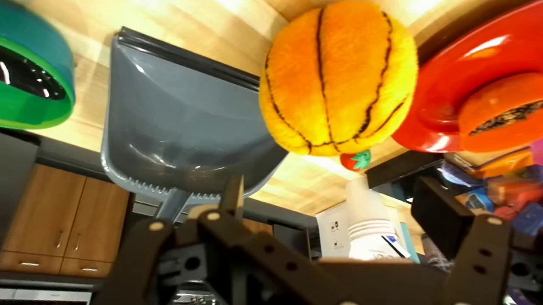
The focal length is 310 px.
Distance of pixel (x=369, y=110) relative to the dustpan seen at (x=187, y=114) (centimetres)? Estimated: 22.2 cm.
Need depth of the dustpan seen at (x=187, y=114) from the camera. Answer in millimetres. That's 368 mm.
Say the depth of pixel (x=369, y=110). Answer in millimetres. Close to 226 mm.
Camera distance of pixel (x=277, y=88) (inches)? Somewhere near 9.8 in.
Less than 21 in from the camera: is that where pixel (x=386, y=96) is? Yes.
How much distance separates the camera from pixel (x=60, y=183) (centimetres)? About 210.8 cm.
